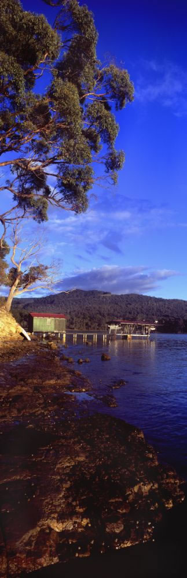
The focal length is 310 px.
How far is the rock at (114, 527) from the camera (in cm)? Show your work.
Opposite edges: (106, 527), (123, 527)
Actual size: about 20.2 cm
Size in pixels = 123 - 106 = 17 px
Depth = focal length * actual size / size in pixels = 310 * 20.2 / 17 = 368.4 cm
